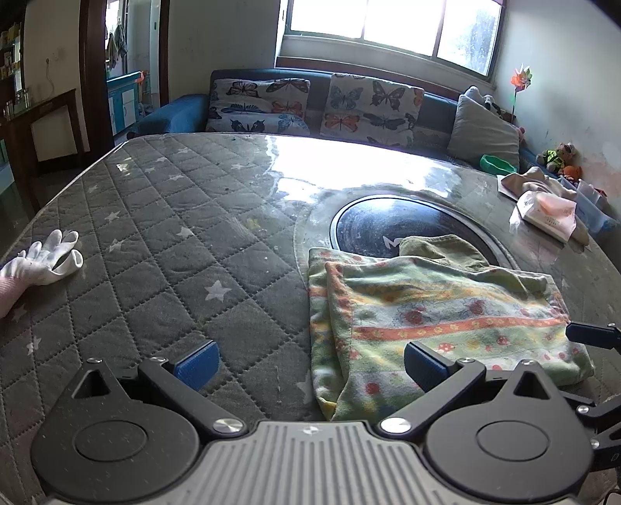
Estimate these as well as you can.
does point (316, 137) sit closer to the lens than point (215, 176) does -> nope
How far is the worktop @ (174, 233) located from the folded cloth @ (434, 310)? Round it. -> 28 cm
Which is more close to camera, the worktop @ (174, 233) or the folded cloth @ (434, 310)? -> the folded cloth
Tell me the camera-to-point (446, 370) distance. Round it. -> 10 cm
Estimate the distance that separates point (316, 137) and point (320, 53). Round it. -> 108 cm
